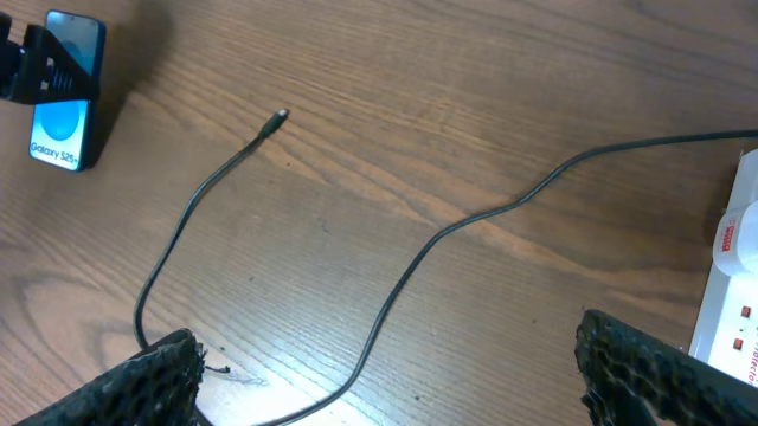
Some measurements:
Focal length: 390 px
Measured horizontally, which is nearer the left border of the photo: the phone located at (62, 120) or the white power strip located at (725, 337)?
The phone.

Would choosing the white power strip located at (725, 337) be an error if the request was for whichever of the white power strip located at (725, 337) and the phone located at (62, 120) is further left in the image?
Yes.

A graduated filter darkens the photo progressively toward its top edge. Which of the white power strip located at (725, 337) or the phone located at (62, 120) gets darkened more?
The phone.

